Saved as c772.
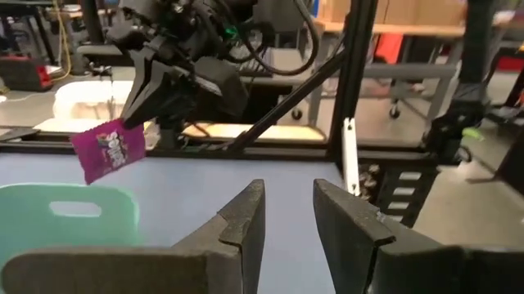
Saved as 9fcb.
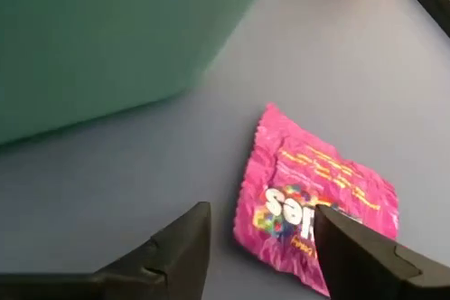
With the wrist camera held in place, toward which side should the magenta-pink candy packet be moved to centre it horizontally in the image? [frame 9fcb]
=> left
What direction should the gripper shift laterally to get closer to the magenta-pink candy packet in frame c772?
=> left
